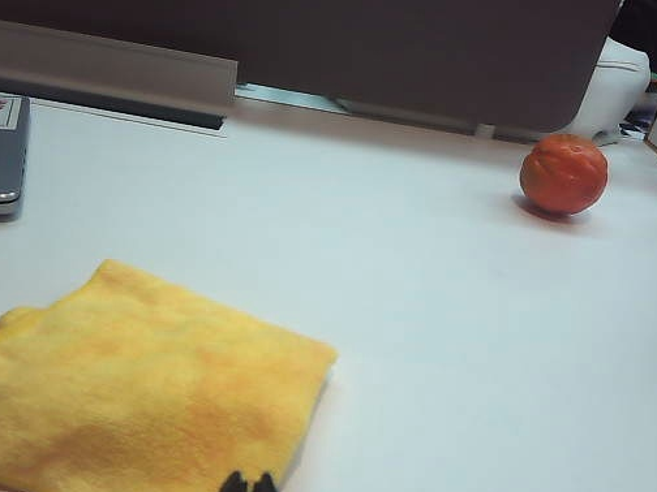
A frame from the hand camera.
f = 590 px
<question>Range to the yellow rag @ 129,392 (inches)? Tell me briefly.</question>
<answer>The camera sees the yellow rag @ 129,392 at a depth of 10.2 in.</answer>
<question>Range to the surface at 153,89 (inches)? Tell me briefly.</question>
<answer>The camera sees the surface at 153,89 at a depth of 28.6 in.</answer>
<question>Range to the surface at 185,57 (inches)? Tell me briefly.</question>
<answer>The camera sees the surface at 185,57 at a depth of 28.0 in.</answer>
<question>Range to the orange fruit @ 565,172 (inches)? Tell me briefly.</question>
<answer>The camera sees the orange fruit @ 565,172 at a depth of 21.7 in.</answer>
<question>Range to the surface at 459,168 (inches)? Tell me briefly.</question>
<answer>The camera sees the surface at 459,168 at a depth of 26.3 in.</answer>
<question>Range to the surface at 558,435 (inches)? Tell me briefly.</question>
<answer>The camera sees the surface at 558,435 at a depth of 12.8 in.</answer>
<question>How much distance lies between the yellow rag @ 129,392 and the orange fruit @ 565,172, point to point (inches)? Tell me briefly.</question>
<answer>From the yellow rag @ 129,392 to the orange fruit @ 565,172 it is 17.4 in.</answer>
